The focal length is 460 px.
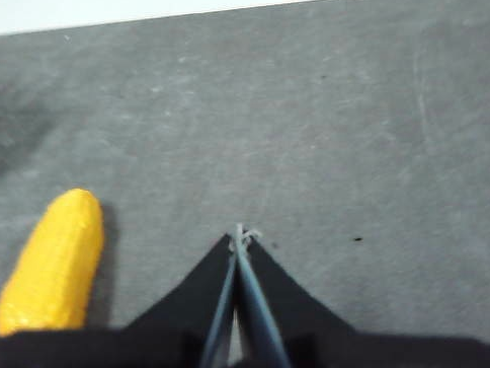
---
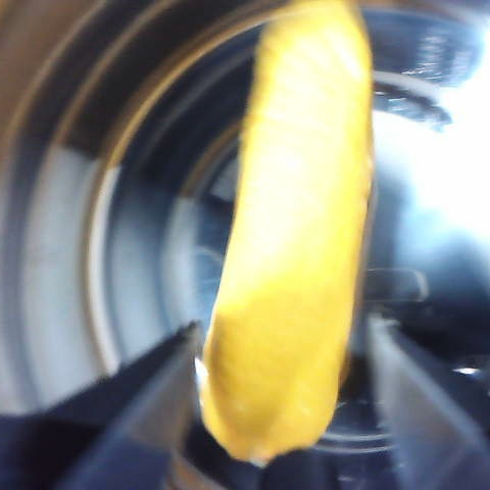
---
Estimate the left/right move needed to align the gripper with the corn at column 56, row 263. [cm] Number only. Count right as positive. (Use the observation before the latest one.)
-10.4
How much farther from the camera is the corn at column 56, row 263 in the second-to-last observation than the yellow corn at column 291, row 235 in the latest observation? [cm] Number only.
13.4
